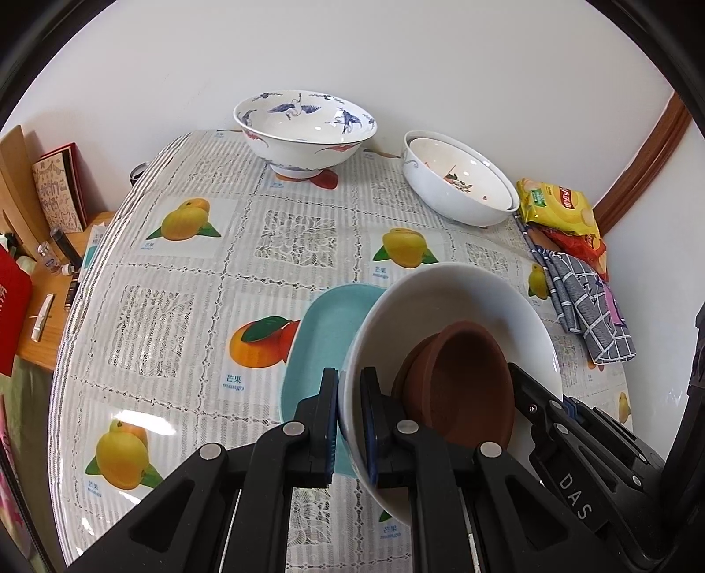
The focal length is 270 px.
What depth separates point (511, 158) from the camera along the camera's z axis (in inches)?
16.10

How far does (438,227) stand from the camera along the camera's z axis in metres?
0.335

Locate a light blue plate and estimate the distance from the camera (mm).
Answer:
(326, 334), 211 mm

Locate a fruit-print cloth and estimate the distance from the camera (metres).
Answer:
[176,308], 0.202 metres

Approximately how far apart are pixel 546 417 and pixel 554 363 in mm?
36

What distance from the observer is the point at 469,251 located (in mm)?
318

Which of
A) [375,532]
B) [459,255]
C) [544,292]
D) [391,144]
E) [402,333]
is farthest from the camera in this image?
[391,144]

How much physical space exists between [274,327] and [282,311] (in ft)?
0.054

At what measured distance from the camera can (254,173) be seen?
0.305 m

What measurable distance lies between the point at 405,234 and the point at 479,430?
23.6 centimetres

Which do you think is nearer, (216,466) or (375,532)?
(216,466)

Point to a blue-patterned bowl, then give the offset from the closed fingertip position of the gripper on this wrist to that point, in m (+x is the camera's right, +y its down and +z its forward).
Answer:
[304,128], offset (-0.064, -0.299, 0.206)

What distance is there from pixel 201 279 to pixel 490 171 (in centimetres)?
45.1

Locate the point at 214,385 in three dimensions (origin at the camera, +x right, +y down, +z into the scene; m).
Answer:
(-0.102, 0.060, 0.184)

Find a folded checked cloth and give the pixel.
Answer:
(586, 303)

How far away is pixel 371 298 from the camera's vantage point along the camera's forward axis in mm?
218

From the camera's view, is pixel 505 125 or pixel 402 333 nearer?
pixel 402 333

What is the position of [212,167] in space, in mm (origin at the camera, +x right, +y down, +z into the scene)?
(-181, -185, 294)

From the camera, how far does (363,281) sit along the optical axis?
10.34 inches

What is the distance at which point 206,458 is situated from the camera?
2.40 inches

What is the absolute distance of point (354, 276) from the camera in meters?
0.262
